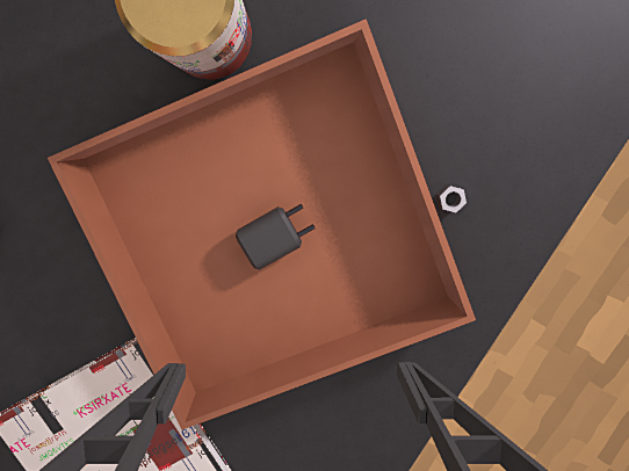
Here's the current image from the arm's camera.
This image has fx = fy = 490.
How far is point <384, 60> from me, looking through this camera? Answer: Approx. 15.1 inches
How far is the charger seen at <270, 237> from me, looking through this camera? Answer: Approx. 15.0 inches
How far is the tray seen at <245, 167> from me, looking through this camera? Answer: Approx. 15.4 inches
